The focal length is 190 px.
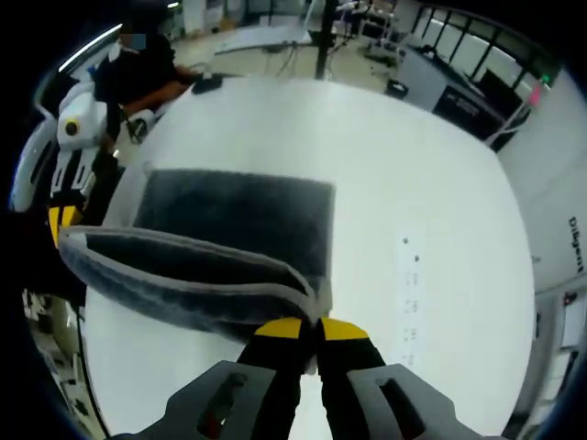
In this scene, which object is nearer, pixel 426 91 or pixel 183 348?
pixel 183 348

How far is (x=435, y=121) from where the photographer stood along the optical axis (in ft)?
1.484

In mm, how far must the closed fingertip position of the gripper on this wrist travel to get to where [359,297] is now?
130

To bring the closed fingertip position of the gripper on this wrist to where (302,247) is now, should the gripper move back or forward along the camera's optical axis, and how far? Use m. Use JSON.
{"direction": "forward", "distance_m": 0.123}

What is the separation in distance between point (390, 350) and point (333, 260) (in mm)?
154

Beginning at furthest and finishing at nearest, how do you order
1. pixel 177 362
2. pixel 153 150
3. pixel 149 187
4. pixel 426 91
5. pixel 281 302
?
pixel 426 91
pixel 153 150
pixel 149 187
pixel 177 362
pixel 281 302

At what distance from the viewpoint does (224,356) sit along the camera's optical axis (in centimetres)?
19.2

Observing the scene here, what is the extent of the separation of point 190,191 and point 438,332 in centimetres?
45.5

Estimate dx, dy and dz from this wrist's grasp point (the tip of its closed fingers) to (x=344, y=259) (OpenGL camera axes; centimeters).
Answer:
(4.0, 1.3, -12.8)

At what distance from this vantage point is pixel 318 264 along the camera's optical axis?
0.245 m

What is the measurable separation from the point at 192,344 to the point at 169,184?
0.257m

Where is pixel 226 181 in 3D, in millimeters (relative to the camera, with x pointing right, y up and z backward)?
(-124, 72, -281)

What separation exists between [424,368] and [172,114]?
75.7cm

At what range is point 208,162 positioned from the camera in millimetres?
298

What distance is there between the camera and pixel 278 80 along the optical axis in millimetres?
437

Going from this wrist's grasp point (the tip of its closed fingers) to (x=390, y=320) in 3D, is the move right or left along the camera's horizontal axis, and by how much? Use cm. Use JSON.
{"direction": "right", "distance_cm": 10.4}

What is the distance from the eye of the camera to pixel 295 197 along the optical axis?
0.281m

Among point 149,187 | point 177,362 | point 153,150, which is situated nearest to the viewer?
point 177,362

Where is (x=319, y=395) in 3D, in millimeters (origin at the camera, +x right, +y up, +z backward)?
(18, -215, -181)

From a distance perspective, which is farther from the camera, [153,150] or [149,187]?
[153,150]

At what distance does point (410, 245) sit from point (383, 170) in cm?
14.3

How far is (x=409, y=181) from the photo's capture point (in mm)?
324

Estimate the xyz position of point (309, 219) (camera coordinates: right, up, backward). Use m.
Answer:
(0.005, 0.012, -0.268)

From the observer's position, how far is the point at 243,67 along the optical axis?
5.878 feet

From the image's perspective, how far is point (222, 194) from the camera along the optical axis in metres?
0.271

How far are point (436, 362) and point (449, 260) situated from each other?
177 mm

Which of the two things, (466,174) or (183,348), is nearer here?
(183,348)
